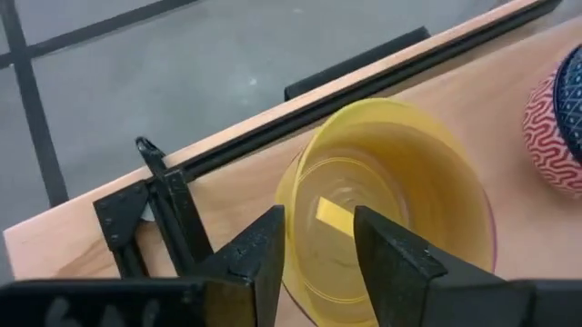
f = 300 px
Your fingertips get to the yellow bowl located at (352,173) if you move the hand 1.9 cm right, 0.2 cm up and 4.2 cm forward.
